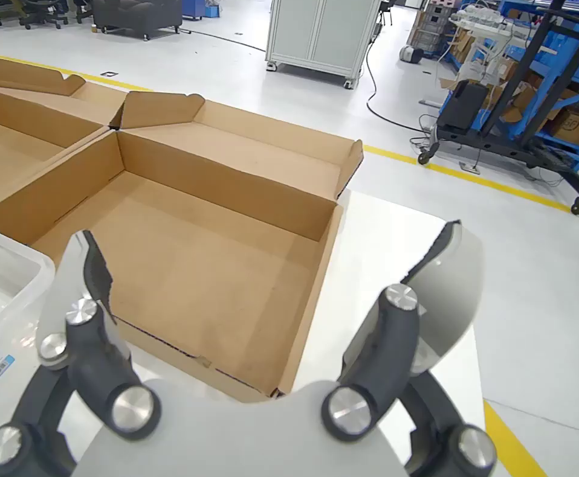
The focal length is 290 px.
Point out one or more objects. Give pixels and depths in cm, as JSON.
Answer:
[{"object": "framed cabinet", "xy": [326, 13], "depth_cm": 250.6}]

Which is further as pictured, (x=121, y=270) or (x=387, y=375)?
(x=121, y=270)

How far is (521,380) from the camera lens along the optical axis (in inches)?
41.14

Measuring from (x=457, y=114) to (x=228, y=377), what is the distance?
2.384 metres

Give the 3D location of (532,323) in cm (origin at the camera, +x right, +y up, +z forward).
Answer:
(95.2, -33.9, 122.4)

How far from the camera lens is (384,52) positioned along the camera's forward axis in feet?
13.878

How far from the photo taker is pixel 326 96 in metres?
2.606

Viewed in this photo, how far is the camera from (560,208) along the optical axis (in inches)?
77.14

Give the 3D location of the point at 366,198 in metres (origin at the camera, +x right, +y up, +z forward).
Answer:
(0.124, 0.066, 0.496)

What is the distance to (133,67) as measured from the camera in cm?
236.6

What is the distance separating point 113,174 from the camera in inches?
15.43

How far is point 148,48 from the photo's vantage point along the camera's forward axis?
287.0cm

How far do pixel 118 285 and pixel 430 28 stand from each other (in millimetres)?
5345

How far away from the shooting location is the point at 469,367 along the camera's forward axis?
313 millimetres

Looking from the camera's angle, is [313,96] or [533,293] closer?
[533,293]

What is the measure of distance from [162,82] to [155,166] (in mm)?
2347

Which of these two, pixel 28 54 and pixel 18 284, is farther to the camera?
pixel 28 54

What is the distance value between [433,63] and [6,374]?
212.62 inches
